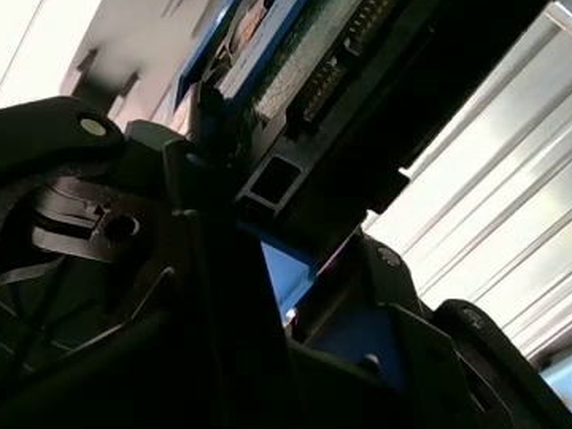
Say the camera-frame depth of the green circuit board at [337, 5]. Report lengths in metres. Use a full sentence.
The green circuit board at [337, 5] has a depth from the camera of 0.111 m.

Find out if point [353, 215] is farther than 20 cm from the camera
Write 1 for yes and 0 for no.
0

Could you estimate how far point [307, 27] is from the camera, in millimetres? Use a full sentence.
Point [307, 27] appears at a camera distance of 121 mm.

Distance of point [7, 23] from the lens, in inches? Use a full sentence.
In this image, the depth of point [7, 23] is roughly 16.8 in.

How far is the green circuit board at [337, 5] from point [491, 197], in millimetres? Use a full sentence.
The green circuit board at [337, 5] and point [491, 197] are 423 mm apart.

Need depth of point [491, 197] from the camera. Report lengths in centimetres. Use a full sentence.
Measured from the camera, point [491, 197] is 50.7 cm away.

